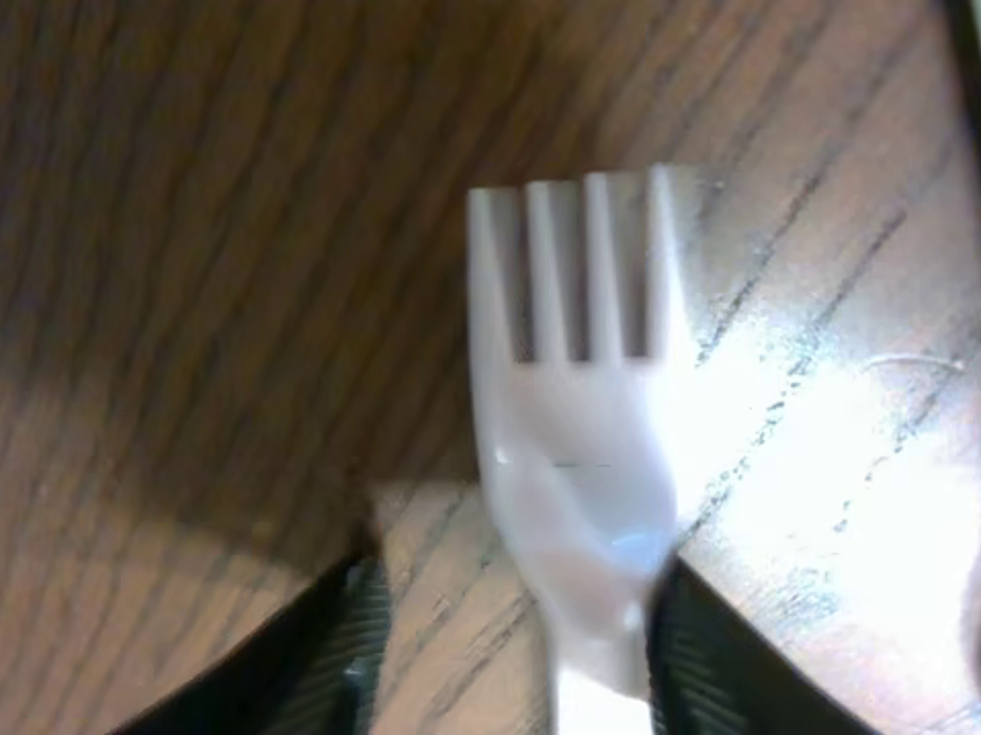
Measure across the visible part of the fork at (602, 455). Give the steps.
Physical span: about 2.8 cm
Opposite edges: (479, 468), (703, 445)
Span in pixels = sqrt((703 - 479)^2 + (468 - 445)^2) = 225 px
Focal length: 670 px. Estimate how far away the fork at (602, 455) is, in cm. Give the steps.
Depth = focal length * physical span / span in pixels = 670 * 2.8 / 225 = 8.3 cm
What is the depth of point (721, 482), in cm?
8.6
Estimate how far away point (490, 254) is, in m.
0.072
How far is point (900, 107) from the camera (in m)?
0.065
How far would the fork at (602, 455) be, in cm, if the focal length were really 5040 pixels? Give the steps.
Depth = focal length * physical span / span in pixels = 5040 * 2.8 / 225 = 62.7 cm
